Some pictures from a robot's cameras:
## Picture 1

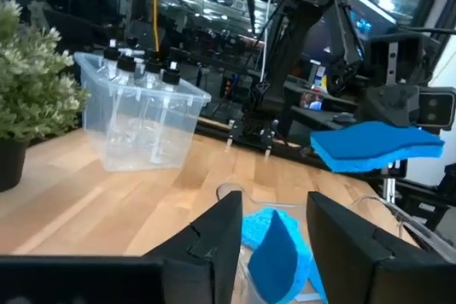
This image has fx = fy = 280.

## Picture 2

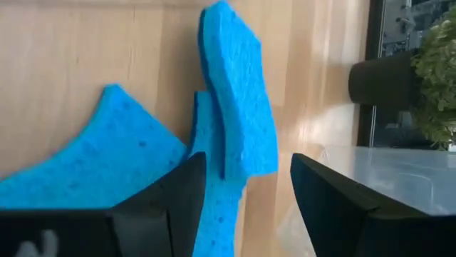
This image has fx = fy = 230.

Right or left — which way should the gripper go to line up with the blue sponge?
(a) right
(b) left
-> b
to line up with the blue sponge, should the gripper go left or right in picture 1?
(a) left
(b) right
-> b
